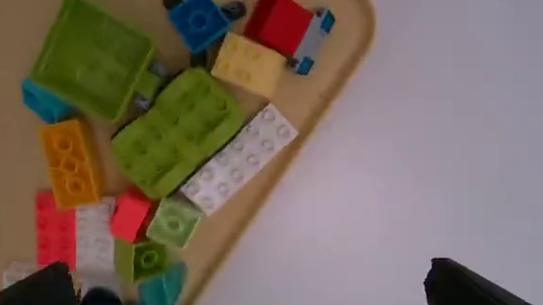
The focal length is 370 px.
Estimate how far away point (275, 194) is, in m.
0.30
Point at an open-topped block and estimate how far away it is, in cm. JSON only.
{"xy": [93, 58], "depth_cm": 24.3}
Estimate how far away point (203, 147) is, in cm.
26.2
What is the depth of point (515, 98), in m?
0.28
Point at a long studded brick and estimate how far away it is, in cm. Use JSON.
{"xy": [237, 159], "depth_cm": 28.1}
